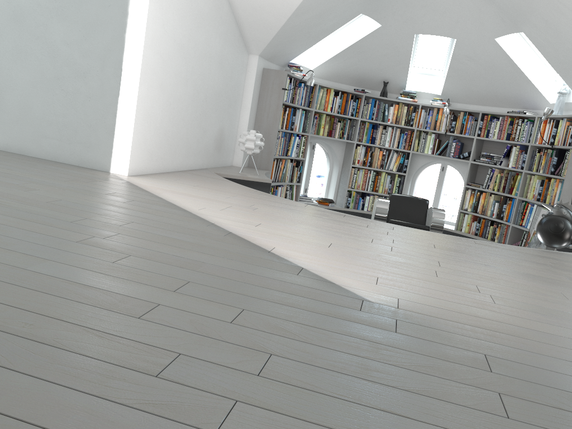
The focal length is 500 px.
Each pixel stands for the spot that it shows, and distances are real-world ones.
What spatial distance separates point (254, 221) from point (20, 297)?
1.80 metres

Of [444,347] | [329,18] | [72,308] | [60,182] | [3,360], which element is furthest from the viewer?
[329,18]

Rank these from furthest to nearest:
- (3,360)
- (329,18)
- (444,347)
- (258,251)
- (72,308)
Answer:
(329,18)
(258,251)
(444,347)
(72,308)
(3,360)

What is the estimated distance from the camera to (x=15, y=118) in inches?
171

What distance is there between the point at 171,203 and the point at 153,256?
1.25m

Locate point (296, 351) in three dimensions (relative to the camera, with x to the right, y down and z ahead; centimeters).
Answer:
(3, 43, 140)

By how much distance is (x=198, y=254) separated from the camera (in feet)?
7.19

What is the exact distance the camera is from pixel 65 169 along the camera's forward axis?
3.94 meters

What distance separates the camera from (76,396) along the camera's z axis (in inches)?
40.0

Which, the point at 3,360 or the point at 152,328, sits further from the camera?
the point at 152,328

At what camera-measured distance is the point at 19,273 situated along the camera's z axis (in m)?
1.62

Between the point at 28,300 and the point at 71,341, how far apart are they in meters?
0.29

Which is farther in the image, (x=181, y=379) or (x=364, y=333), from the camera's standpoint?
(x=364, y=333)

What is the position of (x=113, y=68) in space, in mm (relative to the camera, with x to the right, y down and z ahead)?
(-1423, -1080, 4075)

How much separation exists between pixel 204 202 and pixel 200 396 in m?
2.49

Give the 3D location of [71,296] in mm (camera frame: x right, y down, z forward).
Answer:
(-654, 296, 1507)

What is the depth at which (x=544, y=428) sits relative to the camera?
120cm

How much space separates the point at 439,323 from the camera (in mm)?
1822

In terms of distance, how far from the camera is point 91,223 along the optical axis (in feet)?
7.93

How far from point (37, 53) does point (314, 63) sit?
4.30 metres

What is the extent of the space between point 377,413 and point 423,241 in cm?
244

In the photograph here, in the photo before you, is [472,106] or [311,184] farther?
[311,184]

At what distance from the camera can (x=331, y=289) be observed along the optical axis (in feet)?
6.62
